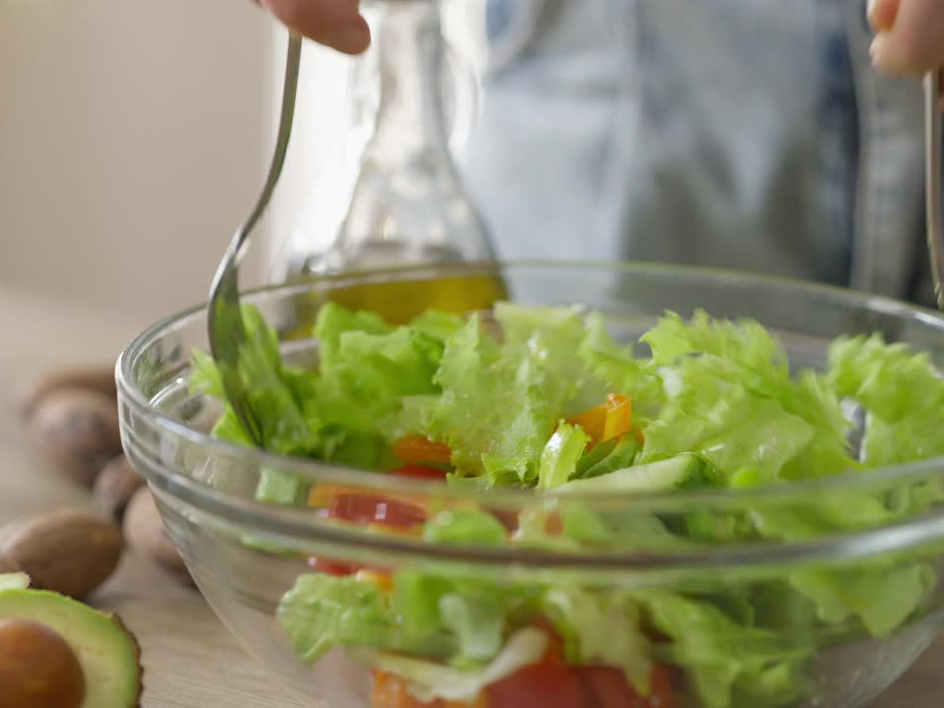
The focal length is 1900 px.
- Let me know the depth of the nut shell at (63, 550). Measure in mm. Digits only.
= 559
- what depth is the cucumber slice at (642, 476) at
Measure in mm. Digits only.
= 465
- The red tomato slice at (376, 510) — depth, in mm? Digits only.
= 411
